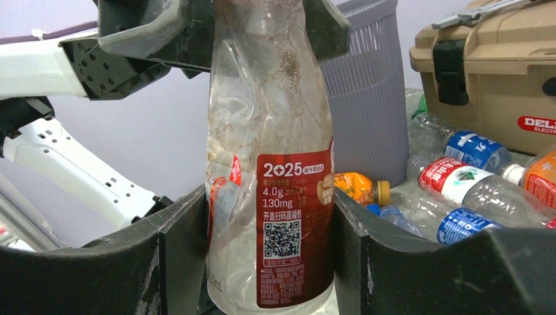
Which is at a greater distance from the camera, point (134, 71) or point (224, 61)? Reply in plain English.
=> It would be point (134, 71).
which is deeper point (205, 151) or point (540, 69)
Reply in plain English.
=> It's point (205, 151).
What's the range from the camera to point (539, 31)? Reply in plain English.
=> That's 35.6 cm.
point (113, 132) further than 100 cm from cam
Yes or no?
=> No
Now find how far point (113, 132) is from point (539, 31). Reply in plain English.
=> That's roughly 77.3 cm.
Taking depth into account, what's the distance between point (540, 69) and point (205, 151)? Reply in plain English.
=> The distance is about 66.8 cm.
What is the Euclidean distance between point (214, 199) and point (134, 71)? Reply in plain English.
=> roughly 19.3 cm
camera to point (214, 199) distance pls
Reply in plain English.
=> 10.6 cm or so.
